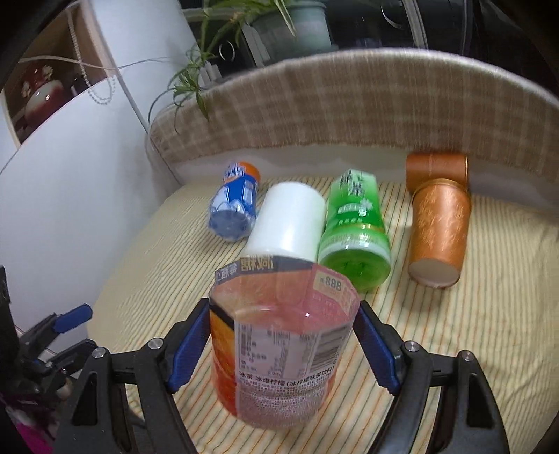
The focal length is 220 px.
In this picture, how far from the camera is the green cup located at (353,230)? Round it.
Roughly 17 cm

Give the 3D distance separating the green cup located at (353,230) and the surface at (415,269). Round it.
Roughly 7 cm

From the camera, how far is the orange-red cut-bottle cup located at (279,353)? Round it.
Roughly 8 cm

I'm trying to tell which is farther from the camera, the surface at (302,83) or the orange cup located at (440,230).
The surface at (302,83)

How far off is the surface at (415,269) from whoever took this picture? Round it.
Roughly 16 cm

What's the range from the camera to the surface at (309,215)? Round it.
Roughly 20 cm

